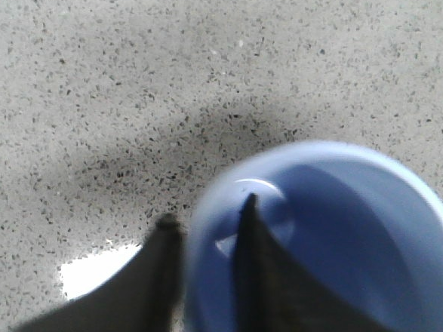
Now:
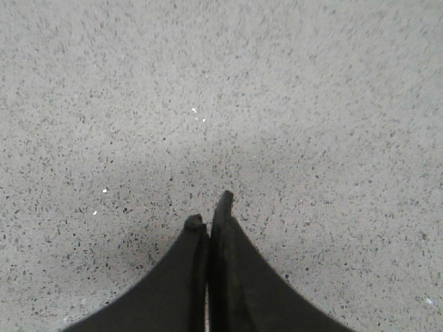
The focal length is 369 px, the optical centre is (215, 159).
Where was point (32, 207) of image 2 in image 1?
out of view
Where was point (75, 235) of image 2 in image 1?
out of view
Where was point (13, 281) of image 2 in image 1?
out of view
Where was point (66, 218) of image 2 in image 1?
out of view
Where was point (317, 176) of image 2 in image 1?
hidden
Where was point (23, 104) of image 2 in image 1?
out of view
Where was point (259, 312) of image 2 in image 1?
on the gripper
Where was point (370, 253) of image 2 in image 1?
out of view
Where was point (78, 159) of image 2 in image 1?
out of view
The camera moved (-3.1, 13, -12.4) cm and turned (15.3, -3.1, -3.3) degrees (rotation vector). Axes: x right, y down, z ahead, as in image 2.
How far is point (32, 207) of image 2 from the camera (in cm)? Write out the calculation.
In image 1: out of view, so can't triangulate
Estimated depth: about 27.4 cm
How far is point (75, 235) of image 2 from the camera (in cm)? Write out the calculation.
In image 1: out of view, so can't triangulate
Estimated depth: about 27.0 cm
